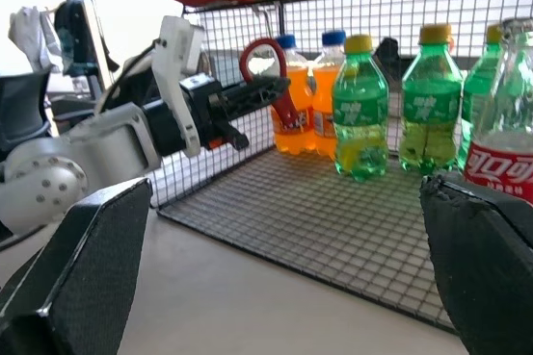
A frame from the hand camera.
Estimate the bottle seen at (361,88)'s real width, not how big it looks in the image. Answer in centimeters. Around 5.5 centimeters
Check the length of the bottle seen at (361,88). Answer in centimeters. Around 15.9 centimeters
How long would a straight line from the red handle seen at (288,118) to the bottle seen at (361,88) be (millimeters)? Around 123 millimeters
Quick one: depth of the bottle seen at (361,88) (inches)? Around 15.7 inches
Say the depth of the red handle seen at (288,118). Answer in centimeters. Around 50.1 centimeters
